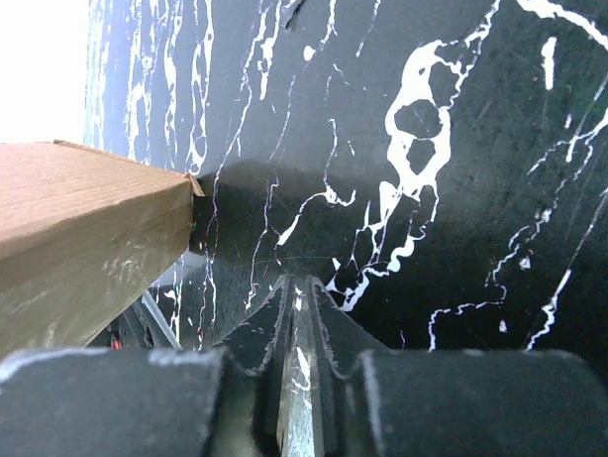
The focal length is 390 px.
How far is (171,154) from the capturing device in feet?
0.899

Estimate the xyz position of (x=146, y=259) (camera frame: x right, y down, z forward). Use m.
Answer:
(-0.081, 0.016, 0.198)

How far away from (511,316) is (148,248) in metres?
0.166

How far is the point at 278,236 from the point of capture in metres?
0.172

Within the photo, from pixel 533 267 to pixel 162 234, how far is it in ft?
0.580

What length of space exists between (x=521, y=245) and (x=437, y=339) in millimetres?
36

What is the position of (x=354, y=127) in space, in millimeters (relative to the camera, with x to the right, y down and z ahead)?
(17, -35, 135)

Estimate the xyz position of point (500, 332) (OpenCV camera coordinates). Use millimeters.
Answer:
(50, 26, 97)

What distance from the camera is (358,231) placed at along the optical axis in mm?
135

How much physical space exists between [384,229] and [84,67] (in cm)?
55.5

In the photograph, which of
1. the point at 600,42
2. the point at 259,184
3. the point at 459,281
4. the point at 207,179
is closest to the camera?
the point at 600,42

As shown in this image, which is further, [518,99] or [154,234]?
[154,234]

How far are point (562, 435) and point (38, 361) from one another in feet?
0.144

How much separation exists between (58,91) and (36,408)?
65.0 cm

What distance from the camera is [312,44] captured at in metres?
0.152

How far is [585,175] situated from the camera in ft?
0.270

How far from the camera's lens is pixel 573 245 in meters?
0.084

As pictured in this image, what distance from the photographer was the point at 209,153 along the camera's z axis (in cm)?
22.6

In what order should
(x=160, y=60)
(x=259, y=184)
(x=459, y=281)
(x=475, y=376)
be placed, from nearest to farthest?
(x=475, y=376)
(x=459, y=281)
(x=259, y=184)
(x=160, y=60)

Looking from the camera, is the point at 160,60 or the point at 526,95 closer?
the point at 526,95

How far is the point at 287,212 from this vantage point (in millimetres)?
167

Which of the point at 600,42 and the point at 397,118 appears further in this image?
the point at 397,118

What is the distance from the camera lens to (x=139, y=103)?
1.092 ft
